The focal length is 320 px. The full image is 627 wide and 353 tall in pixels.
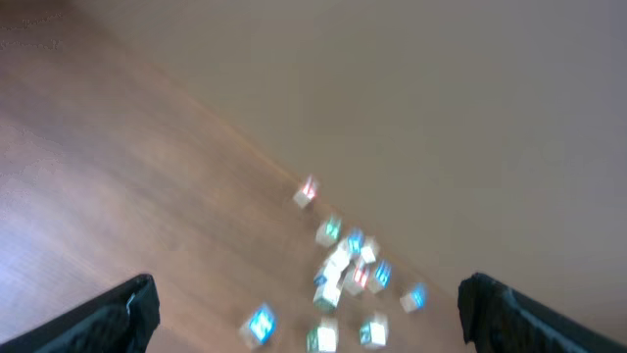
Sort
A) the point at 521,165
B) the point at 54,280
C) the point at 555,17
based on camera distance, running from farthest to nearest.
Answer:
the point at 521,165
the point at 555,17
the point at 54,280

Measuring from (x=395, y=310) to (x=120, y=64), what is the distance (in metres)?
0.684

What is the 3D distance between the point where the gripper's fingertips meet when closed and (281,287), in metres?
0.419

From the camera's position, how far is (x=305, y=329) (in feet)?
1.530

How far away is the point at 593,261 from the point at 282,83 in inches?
26.25

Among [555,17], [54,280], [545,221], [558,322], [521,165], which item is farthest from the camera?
[545,221]

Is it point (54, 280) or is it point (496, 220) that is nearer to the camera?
point (54, 280)

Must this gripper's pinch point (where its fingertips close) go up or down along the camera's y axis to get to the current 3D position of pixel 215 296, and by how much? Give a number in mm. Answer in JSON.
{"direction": "down", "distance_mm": 125}

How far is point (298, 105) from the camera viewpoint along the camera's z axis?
0.592 meters

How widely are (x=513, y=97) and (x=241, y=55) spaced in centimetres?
45.6

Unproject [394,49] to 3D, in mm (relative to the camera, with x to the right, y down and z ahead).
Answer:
(124, -199, 494)

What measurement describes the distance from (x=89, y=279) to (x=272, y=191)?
1.051ft

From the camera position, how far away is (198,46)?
23.07 inches

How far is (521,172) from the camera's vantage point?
538 mm

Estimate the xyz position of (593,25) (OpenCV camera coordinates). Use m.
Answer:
(0.363, -0.198, 0.410)

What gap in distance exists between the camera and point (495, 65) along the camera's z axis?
46.5 centimetres

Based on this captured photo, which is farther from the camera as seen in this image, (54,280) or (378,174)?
(378,174)

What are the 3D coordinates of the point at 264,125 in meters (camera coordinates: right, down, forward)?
(-0.101, -0.104, 0.637)

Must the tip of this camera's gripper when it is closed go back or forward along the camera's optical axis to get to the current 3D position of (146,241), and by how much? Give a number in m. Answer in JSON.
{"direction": "forward", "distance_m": 0.316}

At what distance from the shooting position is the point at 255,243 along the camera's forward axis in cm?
50.9

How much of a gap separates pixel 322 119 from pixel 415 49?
197 millimetres

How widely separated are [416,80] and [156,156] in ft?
1.417

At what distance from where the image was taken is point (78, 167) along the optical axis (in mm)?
417

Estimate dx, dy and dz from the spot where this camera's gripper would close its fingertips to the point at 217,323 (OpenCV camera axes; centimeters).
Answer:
(-12.1, 15.1, 30.6)

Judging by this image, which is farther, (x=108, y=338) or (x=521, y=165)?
(x=521, y=165)

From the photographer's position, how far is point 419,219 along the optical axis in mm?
652

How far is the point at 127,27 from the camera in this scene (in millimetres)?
605
